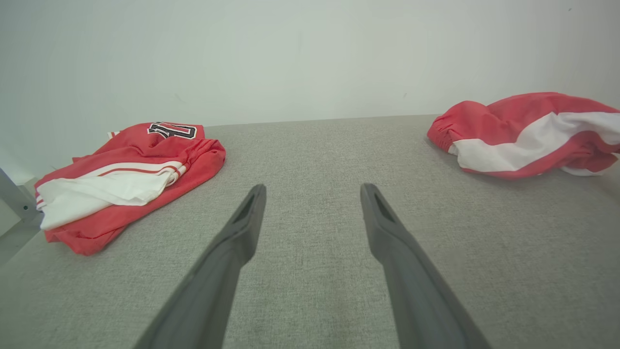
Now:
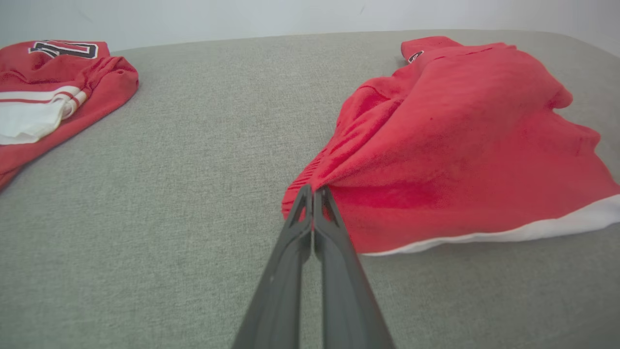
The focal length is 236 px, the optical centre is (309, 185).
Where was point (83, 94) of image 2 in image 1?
[184, 168]
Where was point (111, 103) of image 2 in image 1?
[203, 175]
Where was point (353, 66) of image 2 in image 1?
[405, 151]
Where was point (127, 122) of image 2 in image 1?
[215, 193]
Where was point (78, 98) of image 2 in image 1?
[180, 171]
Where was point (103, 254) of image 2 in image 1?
hidden
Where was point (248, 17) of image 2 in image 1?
[307, 102]
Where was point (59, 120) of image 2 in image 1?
[163, 188]
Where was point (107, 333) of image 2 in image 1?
out of view
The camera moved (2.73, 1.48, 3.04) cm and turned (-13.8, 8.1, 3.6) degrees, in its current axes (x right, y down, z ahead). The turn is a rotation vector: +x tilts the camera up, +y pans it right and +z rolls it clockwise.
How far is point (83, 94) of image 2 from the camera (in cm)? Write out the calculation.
Same point in image 1: (184, 168)
Lens distortion: too large to triangulate
Depth ≈ 22.1 cm
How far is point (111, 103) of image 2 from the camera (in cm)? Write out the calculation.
Same point in image 1: (203, 175)
Lens distortion: too large to triangulate
Depth ≈ 23.4 cm
